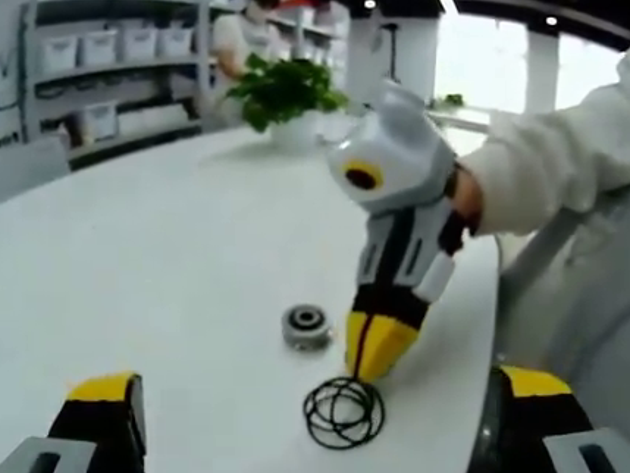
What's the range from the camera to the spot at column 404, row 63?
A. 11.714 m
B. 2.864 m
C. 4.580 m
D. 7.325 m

C

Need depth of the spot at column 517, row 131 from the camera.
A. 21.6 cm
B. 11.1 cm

A

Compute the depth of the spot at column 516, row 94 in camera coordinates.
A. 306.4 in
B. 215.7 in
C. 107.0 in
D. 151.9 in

D

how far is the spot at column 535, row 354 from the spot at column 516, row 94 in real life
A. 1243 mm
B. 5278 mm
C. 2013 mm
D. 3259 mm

B

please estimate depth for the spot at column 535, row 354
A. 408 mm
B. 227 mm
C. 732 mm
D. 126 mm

B

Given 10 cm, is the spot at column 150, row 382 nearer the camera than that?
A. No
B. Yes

A

